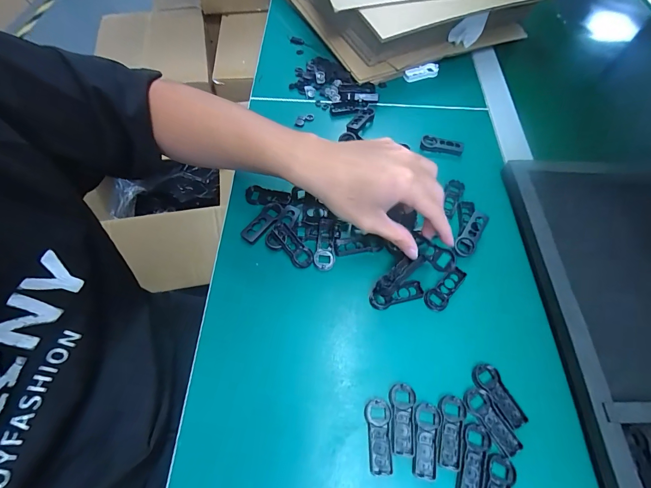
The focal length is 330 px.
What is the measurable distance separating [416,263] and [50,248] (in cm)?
31.0

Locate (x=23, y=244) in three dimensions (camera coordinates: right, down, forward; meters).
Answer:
(-0.221, 0.001, 0.239)

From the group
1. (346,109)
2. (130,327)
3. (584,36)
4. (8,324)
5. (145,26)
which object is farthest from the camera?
(145,26)

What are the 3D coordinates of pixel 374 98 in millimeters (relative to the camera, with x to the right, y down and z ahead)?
(69, -206, 460)

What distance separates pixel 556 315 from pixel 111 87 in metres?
0.47

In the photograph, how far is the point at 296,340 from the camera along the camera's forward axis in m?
0.32

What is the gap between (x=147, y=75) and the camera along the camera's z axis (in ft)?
1.08

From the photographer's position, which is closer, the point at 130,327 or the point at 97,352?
the point at 97,352

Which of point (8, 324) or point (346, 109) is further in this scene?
point (346, 109)

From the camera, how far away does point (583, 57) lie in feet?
2.30

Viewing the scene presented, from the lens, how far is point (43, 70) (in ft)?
0.84

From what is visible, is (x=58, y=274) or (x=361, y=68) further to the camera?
(x=361, y=68)

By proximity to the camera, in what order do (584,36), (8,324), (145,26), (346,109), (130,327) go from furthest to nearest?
(145,26) → (584,36) → (346,109) → (130,327) → (8,324)

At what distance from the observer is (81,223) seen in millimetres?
265

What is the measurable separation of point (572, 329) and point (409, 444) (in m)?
0.18

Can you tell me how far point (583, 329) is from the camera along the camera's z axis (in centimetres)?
30.1

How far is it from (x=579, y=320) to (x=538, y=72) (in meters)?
0.69

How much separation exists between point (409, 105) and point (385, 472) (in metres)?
0.45

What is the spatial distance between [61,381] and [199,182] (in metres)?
0.86

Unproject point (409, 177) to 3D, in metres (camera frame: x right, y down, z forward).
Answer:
(0.070, -0.055, 0.270)

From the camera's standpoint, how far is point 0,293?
0.23 metres

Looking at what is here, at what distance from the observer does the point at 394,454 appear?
27.2 centimetres

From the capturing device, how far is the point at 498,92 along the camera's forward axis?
59.7 cm
